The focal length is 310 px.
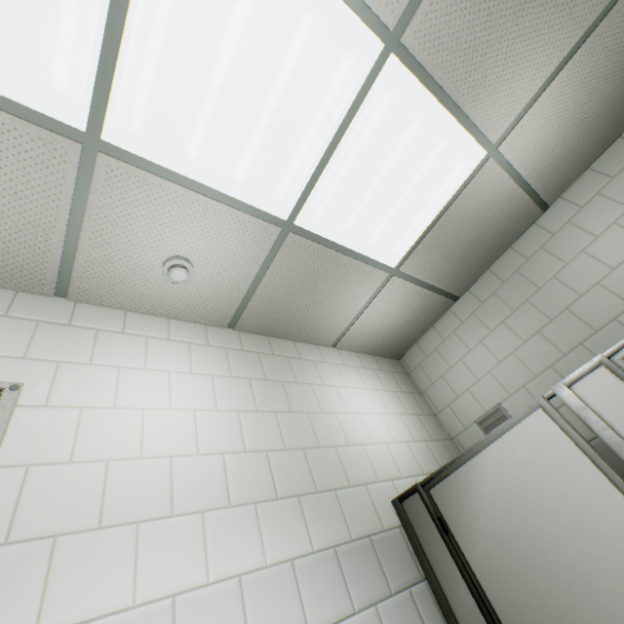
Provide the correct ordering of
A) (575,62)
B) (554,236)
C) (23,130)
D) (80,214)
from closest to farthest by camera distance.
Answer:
(23,130) < (80,214) < (575,62) < (554,236)

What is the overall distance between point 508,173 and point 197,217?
2127 mm

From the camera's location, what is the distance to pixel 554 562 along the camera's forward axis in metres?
1.19

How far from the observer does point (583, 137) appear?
86.5 inches

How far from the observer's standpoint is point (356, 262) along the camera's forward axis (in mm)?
2283

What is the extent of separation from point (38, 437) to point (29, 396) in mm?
199

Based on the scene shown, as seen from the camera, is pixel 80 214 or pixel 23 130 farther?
pixel 80 214

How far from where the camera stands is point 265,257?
2016mm

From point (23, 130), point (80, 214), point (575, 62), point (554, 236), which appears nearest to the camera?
point (23, 130)

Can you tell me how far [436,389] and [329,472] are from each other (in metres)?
1.67

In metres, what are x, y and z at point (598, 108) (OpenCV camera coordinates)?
(1.90, -1.35, 2.07)

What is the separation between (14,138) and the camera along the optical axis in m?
1.24

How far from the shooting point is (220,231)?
70.2 inches

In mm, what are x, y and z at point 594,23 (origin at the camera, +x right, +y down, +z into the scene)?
(1541, -1573, 1703)

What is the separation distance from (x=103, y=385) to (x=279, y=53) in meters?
1.71

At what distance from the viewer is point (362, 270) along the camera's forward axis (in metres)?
2.36

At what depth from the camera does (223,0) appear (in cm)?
118

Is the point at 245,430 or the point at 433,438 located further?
the point at 433,438

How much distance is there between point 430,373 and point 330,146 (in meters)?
2.37

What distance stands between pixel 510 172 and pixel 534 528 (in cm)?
215

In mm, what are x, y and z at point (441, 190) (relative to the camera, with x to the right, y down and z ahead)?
(869, -817, 2100)

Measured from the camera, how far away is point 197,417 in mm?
1648
